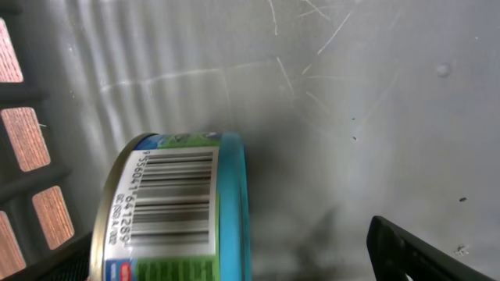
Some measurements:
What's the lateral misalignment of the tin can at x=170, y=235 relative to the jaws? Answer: Left: 1.9 centimetres.
